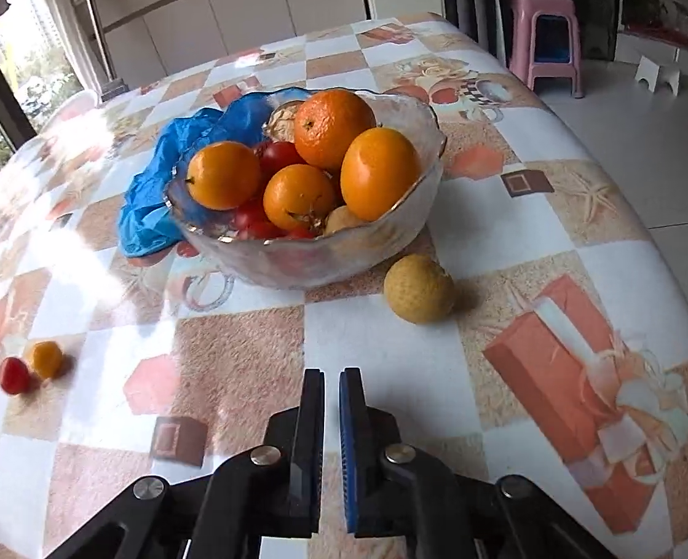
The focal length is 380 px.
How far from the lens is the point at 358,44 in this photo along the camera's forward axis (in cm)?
37.7

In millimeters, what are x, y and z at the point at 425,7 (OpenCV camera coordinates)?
(305, -986, 1092)

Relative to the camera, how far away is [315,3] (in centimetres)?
115.8

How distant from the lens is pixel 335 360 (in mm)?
145

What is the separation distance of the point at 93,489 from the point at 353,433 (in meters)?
0.128

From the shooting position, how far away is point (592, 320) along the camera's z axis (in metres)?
0.128

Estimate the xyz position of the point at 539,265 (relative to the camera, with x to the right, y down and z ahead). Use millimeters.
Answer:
(86, -6, 150)

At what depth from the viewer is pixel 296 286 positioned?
15.3 centimetres

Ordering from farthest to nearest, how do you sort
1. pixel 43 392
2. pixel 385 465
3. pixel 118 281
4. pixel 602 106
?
pixel 602 106, pixel 118 281, pixel 43 392, pixel 385 465

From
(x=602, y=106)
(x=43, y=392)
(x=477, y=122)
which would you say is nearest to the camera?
(x=43, y=392)

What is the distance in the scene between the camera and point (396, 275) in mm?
140

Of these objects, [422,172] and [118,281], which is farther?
[118,281]

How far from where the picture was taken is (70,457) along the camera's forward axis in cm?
12.8

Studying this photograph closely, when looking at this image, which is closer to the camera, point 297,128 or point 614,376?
point 614,376

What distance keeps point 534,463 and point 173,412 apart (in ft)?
0.459

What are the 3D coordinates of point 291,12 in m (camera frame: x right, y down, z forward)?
(-0.191, -1.028, 1.180)

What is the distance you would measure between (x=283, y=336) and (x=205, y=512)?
0.103 metres

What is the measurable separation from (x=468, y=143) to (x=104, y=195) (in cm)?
28.2

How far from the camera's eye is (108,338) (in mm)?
169

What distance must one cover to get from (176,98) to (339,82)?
208 millimetres

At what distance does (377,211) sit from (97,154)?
35.9 cm

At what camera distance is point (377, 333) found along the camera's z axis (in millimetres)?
149

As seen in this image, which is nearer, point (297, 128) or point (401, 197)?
point (401, 197)
